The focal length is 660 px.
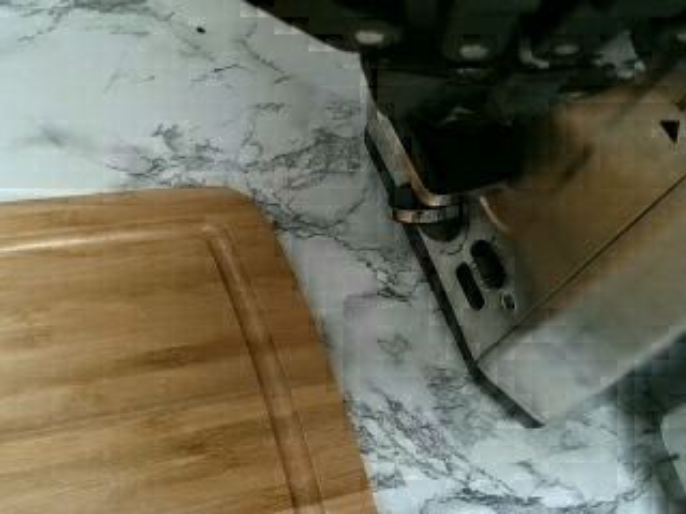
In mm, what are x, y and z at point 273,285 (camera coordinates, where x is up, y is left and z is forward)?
(-11, 26, 243)

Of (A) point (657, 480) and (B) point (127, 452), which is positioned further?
(A) point (657, 480)

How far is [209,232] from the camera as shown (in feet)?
0.814

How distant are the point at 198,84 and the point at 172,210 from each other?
0.085 meters

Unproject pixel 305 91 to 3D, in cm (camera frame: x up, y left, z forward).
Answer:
(8.0, 1.8, 31.7)

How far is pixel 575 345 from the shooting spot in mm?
193

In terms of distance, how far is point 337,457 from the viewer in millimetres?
219

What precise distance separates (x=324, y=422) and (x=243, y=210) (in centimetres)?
8.6

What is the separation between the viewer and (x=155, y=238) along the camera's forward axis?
0.796 ft

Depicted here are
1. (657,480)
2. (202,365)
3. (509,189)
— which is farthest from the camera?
(657,480)

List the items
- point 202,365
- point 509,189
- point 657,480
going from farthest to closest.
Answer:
point 657,480 → point 202,365 → point 509,189

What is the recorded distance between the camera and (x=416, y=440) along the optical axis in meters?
0.246

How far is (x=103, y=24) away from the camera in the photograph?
31.3 centimetres

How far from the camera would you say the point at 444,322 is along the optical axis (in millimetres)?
271

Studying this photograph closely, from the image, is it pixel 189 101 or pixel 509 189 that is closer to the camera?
pixel 509 189

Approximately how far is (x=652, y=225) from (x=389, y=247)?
0.461 feet

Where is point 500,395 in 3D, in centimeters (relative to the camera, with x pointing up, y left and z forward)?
(-5.4, -6.1, 26.1)

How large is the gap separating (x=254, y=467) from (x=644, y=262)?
0.130 meters

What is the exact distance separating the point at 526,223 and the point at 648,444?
0.419 ft

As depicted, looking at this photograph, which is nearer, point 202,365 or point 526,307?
point 526,307

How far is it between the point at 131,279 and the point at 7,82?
0.402 feet

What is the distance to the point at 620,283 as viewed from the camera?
16.8cm

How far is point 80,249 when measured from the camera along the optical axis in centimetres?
23.4
